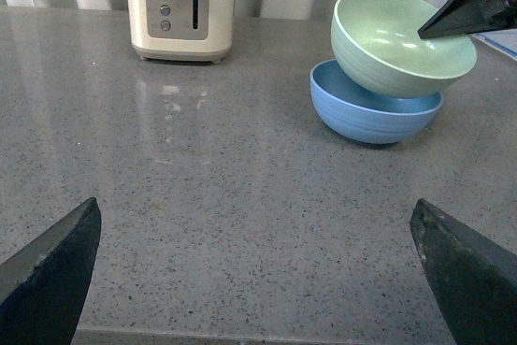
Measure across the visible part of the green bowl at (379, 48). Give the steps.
Physical size ≈ 13.4 cm
Opposite edges: (331, 28), (474, 64)
Size in pixels = √((474 - 331)² + (64 - 28)²) = 147 px
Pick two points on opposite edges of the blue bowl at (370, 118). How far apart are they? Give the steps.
Physical size ≈ 11.5 cm
Opposite edges: (310, 89), (425, 125)
Size in pixels = √((425 - 310)² + (125 - 89)²) = 121 px
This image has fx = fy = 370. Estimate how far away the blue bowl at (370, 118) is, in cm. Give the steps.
Depth = focal length × physical size / size in pixels = 370 × 11.5 / 121 = 35.2 cm
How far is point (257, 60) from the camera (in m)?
0.588
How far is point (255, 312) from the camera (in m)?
0.234
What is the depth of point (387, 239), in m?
0.288
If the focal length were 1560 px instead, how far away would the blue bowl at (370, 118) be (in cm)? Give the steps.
Depth = focal length × physical size / size in pixels = 1560 × 11.5 / 121 = 148.3 cm
